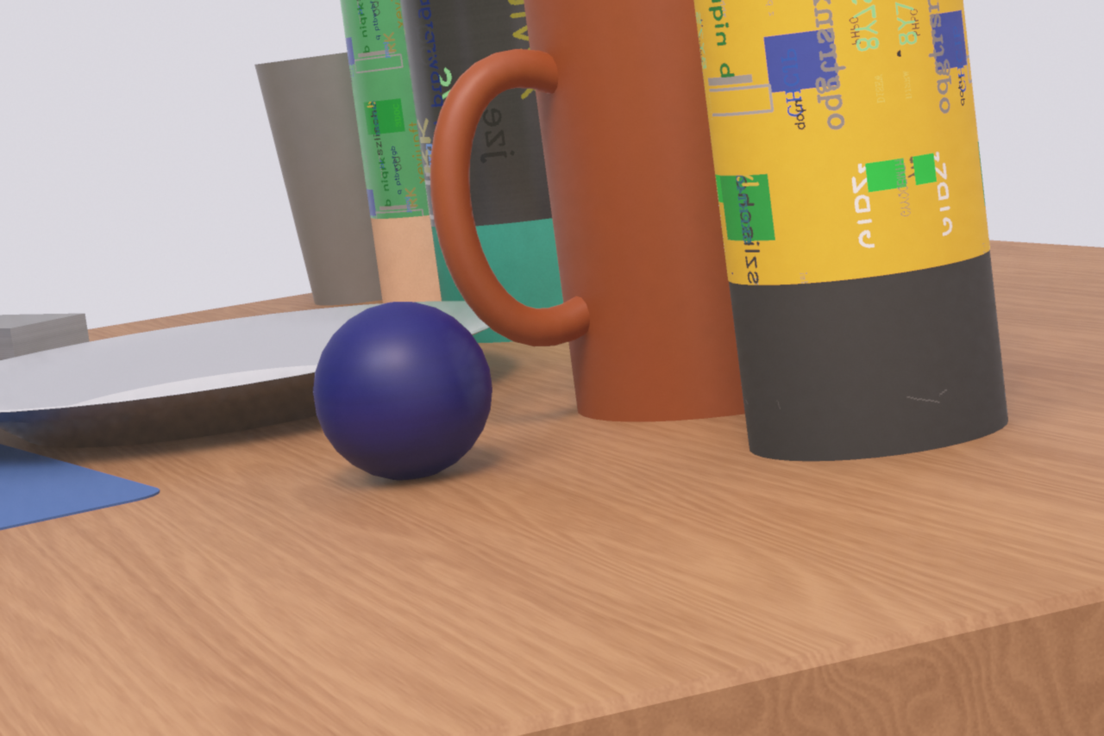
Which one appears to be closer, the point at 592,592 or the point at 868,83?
the point at 592,592

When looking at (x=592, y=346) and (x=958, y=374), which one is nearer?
(x=958, y=374)

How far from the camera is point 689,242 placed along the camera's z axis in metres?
0.636

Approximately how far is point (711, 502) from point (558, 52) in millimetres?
161

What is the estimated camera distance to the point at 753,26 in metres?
0.552

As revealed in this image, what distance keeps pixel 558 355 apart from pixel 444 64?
115 mm

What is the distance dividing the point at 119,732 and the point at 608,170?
272 mm

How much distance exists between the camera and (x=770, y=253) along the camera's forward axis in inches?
22.06

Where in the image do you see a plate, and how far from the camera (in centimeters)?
(177, 372), 83.4 centimeters

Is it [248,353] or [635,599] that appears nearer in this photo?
[635,599]

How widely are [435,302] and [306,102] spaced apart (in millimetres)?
229

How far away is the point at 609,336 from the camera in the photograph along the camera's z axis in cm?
65.2

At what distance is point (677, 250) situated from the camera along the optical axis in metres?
0.637

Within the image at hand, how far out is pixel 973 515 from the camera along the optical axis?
1.592 ft

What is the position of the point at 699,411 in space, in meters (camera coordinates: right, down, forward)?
(0.037, 0.011, 0.642)

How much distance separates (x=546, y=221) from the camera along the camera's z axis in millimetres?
845

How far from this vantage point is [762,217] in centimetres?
56.0

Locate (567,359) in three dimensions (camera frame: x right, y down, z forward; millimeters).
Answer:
(5, -3, 790)
